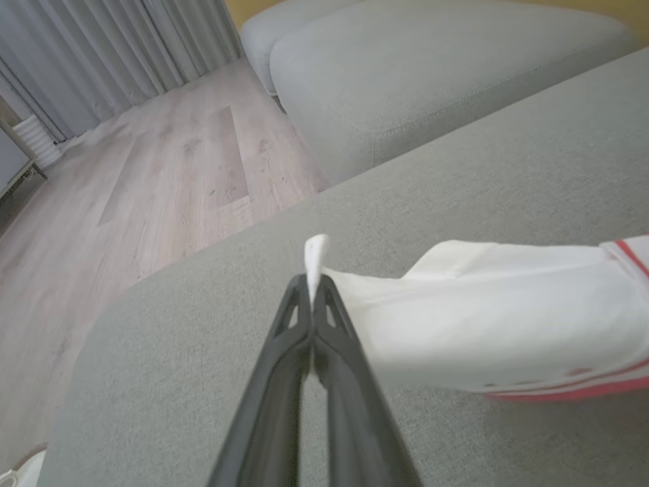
### farther from camera: pixel (163, 51) or pixel (53, 221)? Tell me briefly.
Pixel (163, 51), by depth.

### Which one is closer to the lens, pixel (509, 232) or pixel (342, 82), in this image? Tell me briefly.
Should be pixel (509, 232).

### Say the depth of pixel (602, 202). In centimetres, please. Tell me briefly.
It's 25.0 centimetres away.

### What's the camera depth reading for pixel (614, 160), in centimetres? Tell me briefly.
It's roughly 27.7 centimetres from the lens.

### Work out how far pixel (614, 160) is from pixel (602, 202). In centimetres, please. Tell me briefly.
Roughly 5.7 centimetres in a straight line.

